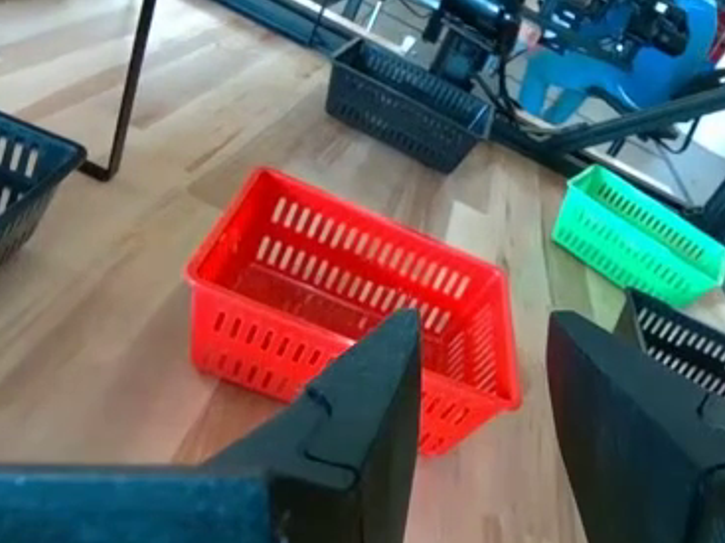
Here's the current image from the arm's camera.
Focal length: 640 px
Question: Would the green basket at pixel (623, 233) go between two walls 11 centimetres apart? Answer yes or no.
Answer: no

Question: Calculate the distance from the red basket at pixel (307, 265) to the green basket at pixel (623, 233). In centimeters, please.
Answer: roughly 30.0 centimetres

